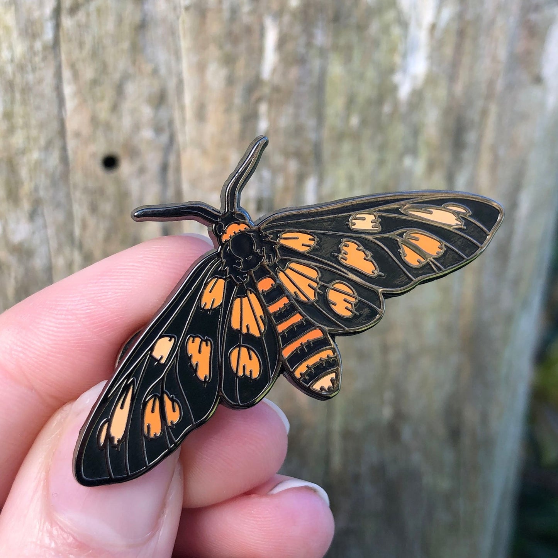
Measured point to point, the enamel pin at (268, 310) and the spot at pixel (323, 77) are 3 cm apart.
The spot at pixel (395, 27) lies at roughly 9 cm from the camera.
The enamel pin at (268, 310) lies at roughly 7 cm from the camera.
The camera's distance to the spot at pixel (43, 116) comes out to 8 cm.
